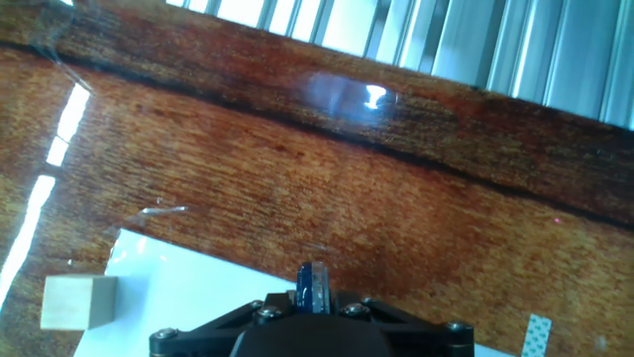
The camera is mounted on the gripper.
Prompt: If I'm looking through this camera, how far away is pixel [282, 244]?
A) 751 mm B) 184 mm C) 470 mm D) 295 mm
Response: D)

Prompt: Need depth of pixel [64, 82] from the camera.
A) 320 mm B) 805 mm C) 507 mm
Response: A)

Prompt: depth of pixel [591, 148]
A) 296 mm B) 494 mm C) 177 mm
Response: A)

